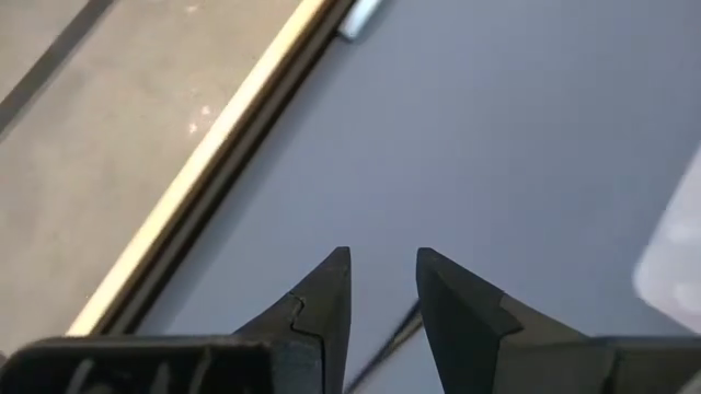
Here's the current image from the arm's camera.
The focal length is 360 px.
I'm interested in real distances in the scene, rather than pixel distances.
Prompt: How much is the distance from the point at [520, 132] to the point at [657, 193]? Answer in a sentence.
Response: The 3D distance between the point at [520, 132] and the point at [657, 193] comes to 11.4 cm.

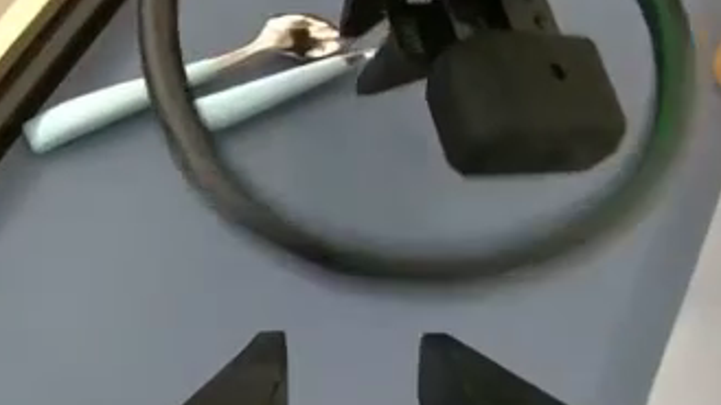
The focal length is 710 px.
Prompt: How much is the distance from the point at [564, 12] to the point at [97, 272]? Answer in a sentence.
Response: The 3D distance between the point at [564, 12] and the point at [97, 272] comes to 26.9 cm.

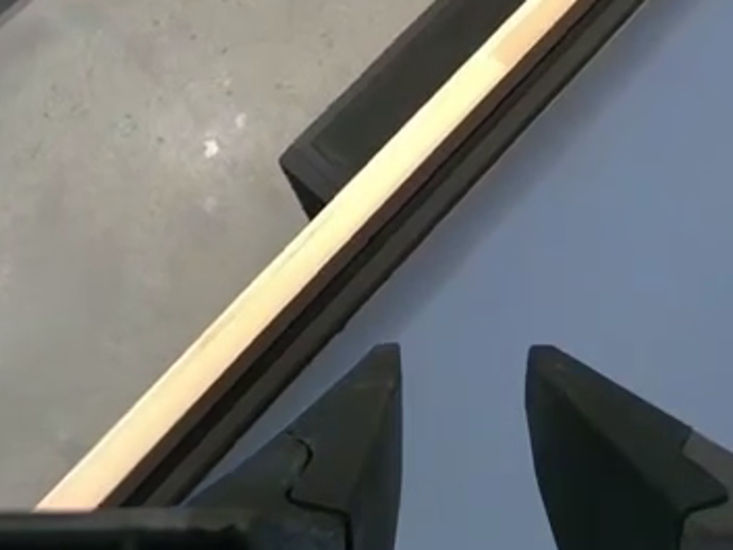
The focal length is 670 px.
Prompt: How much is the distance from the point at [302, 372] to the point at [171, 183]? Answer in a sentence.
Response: The 3D distance between the point at [302, 372] and the point at [171, 183] comes to 106.9 cm.

